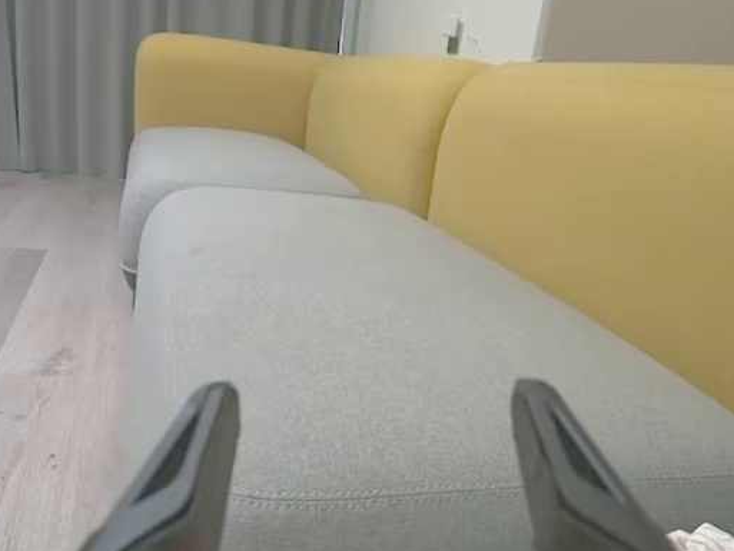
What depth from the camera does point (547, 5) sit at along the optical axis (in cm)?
174.9

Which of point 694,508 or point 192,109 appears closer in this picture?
point 694,508

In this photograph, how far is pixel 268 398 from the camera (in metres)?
0.538

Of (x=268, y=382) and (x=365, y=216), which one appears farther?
(x=365, y=216)

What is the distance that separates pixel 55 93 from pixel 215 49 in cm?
103.4

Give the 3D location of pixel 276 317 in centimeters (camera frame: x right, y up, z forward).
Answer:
(-8.8, -4.2, 68.9)

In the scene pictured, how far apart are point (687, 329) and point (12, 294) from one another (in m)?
1.502

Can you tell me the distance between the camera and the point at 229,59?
8.384ft

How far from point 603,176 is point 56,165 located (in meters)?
2.885

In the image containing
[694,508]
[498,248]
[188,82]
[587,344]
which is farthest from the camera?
[188,82]

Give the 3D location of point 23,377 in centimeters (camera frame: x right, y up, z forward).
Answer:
(-62.9, -18.7, 126.8)

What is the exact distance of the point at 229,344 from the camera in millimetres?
635

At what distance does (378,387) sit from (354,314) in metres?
0.154

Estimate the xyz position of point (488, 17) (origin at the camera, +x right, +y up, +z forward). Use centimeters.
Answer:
(33.8, 70.9, 201.1)

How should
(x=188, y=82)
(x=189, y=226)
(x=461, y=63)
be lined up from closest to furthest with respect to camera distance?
(x=189, y=226) → (x=461, y=63) → (x=188, y=82)

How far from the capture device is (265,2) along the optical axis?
3.344m

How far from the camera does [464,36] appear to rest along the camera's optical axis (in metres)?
2.149

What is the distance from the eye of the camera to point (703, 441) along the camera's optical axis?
58.8cm

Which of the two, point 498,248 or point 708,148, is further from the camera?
point 498,248

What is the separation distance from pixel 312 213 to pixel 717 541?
92.0cm

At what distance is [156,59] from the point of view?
2.534 metres

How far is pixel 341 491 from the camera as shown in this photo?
46.2cm

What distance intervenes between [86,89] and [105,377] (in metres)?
2.288
